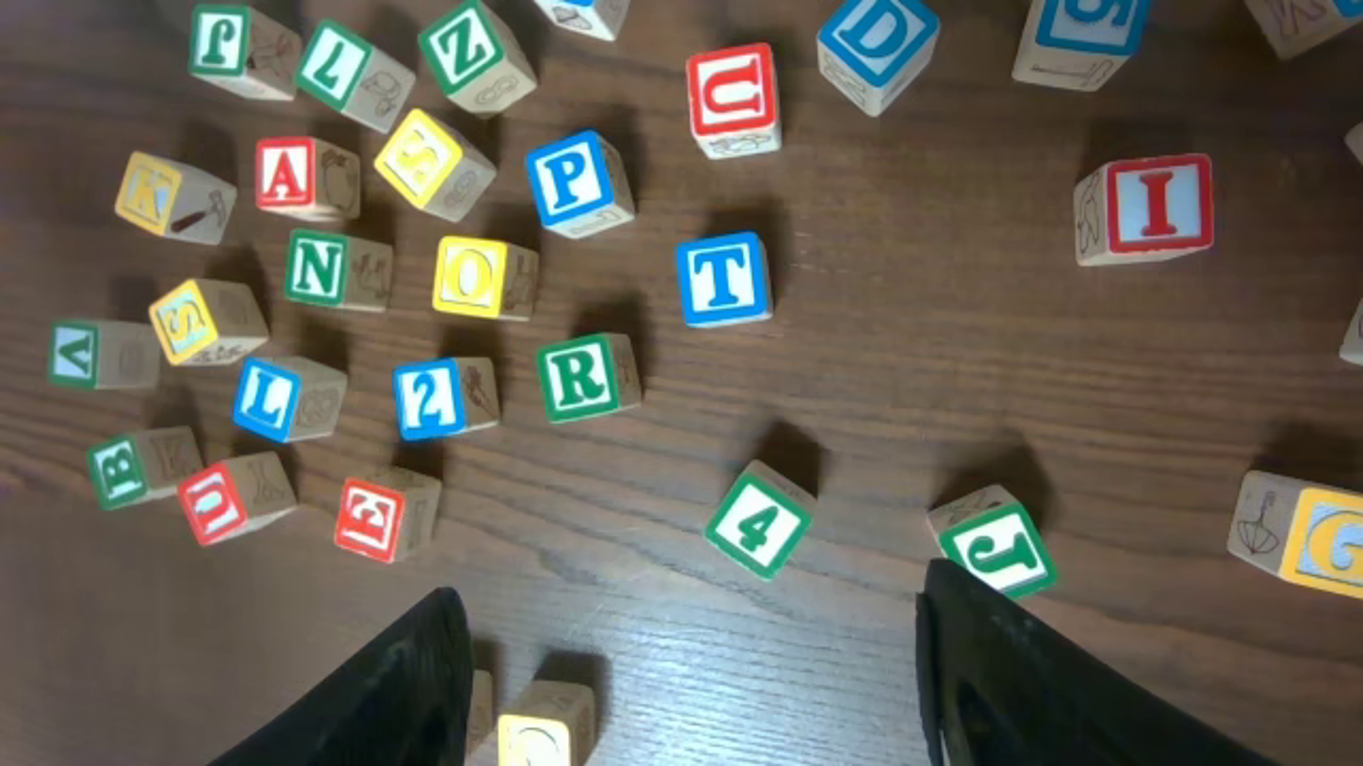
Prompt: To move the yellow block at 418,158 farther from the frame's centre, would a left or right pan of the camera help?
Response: right

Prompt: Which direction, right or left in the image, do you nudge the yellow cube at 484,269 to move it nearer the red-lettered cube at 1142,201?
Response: right

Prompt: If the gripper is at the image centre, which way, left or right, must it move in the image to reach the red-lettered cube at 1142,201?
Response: right

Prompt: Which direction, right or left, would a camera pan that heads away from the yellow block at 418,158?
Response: right

